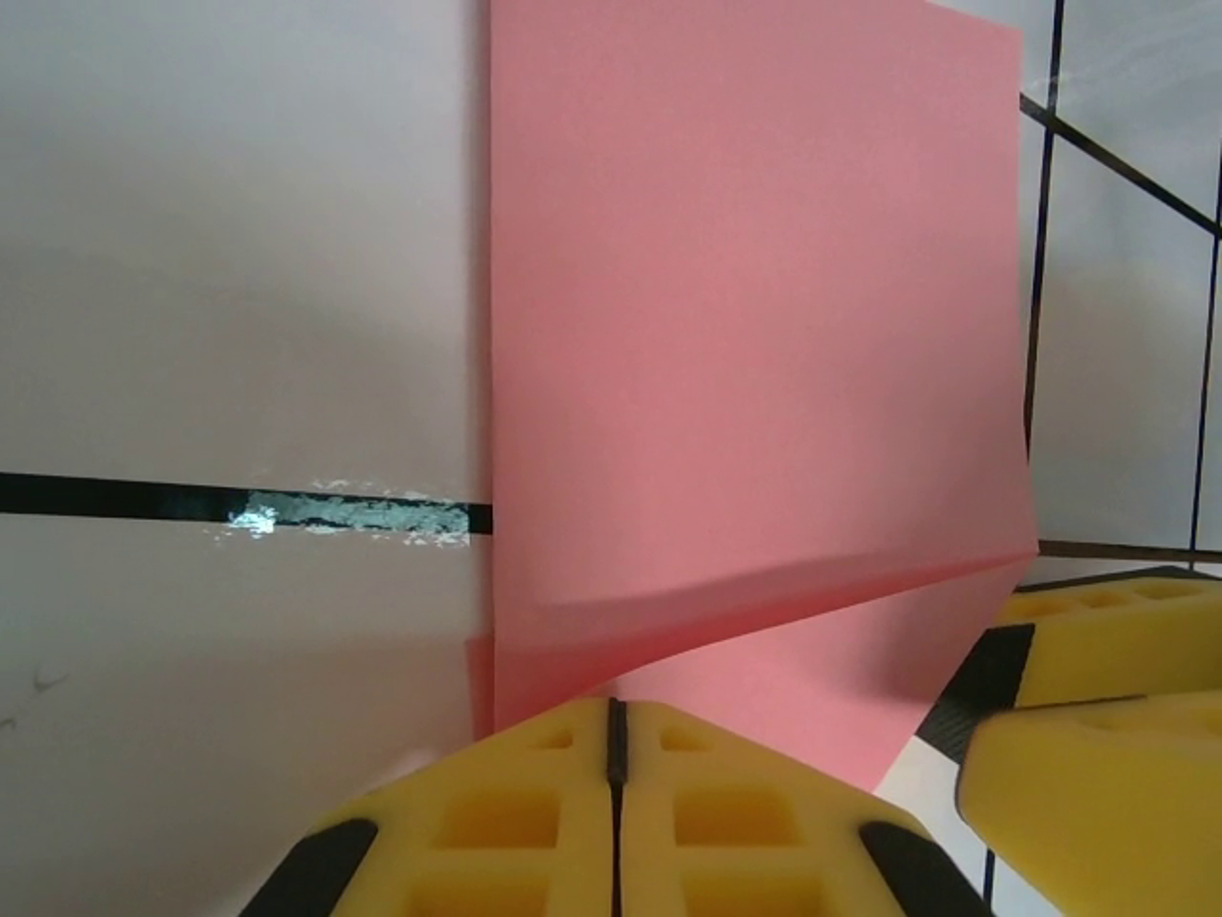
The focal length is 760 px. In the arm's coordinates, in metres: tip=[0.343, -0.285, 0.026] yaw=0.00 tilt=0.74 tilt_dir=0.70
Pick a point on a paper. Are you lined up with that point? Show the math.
Paper: pixel (764, 344)
Where the gripper would land if lowered straight down: (556, 704)
Offset right in the picture ≈ 0.039 m
Offset up in the picture ≈ 0.054 m
Picture right, in the arm's axes = (cos(yaw), sin(yaw)) = (cos(0.00), sin(0.00)) = (1.000, 0.000)
Picture up, in the arm's axes = (-sin(yaw), cos(yaw)) = (0.000, 1.000)
Move = offset right × picture right + offset up × picture up = 0.039 × (1.000, 0.000) + 0.054 × (0.000, 1.000) = (0.039, 0.054) m
New position = tip + move = (0.343, -0.285) + (0.039, 0.054) = (0.382, -0.231) m
Length of the move = √(0.039² + 0.054²) = 0.067 m
Lined up (within 0.02 m)? 0.067 ≥ 0.02, so no
